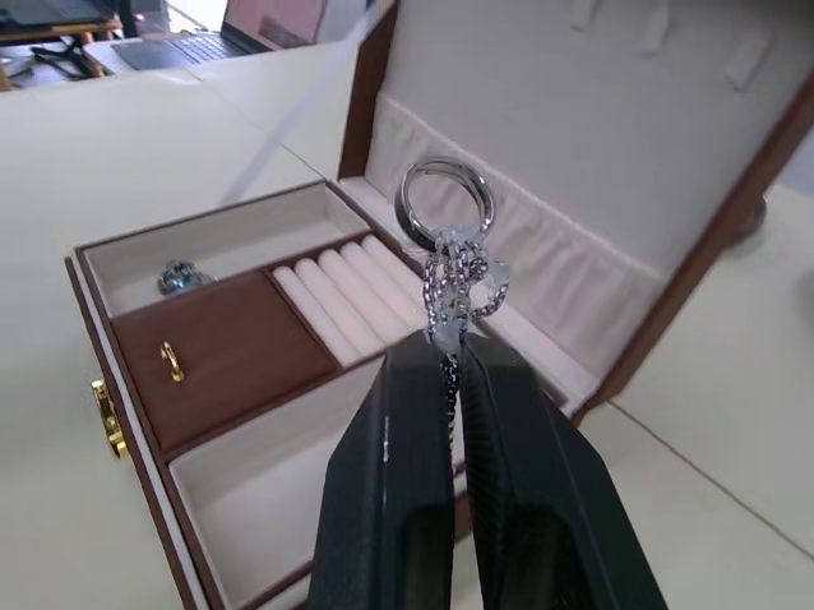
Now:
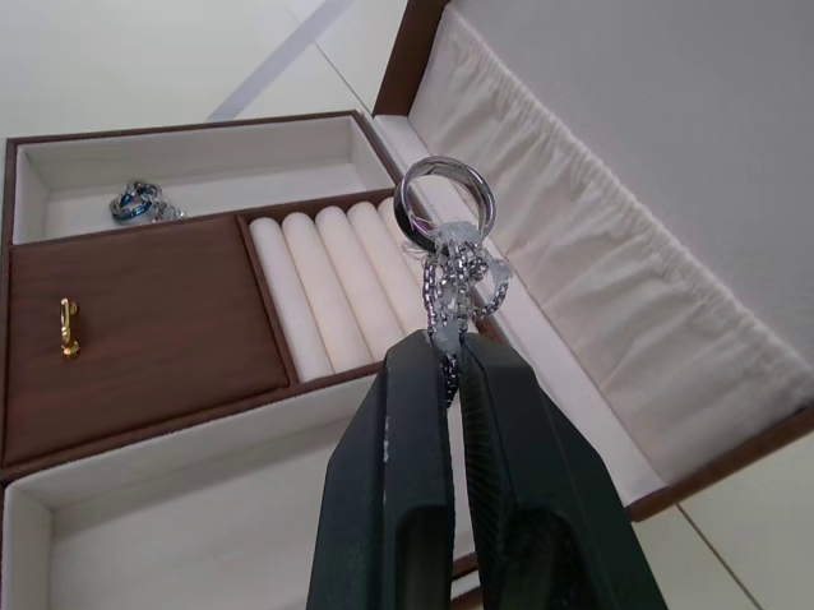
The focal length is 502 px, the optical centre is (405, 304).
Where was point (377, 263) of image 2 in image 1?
[371, 282]
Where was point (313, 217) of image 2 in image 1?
[316, 260]
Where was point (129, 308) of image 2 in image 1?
[209, 342]
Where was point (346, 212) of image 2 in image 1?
[339, 251]
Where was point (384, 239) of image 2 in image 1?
[373, 265]
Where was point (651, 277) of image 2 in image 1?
[561, 247]
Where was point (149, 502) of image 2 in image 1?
[259, 464]
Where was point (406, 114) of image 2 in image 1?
[363, 175]
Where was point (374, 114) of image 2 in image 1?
[339, 179]
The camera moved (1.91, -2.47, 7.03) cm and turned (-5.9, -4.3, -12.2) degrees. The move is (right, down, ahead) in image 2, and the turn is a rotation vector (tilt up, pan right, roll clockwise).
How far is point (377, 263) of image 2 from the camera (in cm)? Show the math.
In image 1: (371, 282)
Lens distortion: small
With the camera's turn undone = (371, 282) rotated by (5.9, 4.3, 12.2) degrees = (419, 227)
Disparity in x = 419 − 377 = 42 px
Pixels from centre = 419 − 405 = 14 px
Depth = (focal length × move right − pixels from centre × move ahead) ÷ disparity = (502 × 1.91 − 14 × 7.03) ÷ 42 = (958.82 − 98.42) ÷ 42 = 860.4 ÷ 42 = 20.5 cm
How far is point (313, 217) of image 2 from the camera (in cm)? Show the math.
In image 1: (316, 260)
Lens distortion: small
With the camera's turn undone = (316, 260) rotated by (5.9, 4.3, 12.2) degrees = (370, 194)
Disparity in x = 370 − 313 = 57 px
Pixels from centre = 370 − 405 = -35 px
Depth = (focal length × move right − pixels from centre × move ahead) ÷ disparity = (502 × 1.91 − (-35) × 7.03) ÷ 57 = (958.82 − (-246.05)) ÷ 57 = 1204.87 ÷ 57 = 21.1 cm
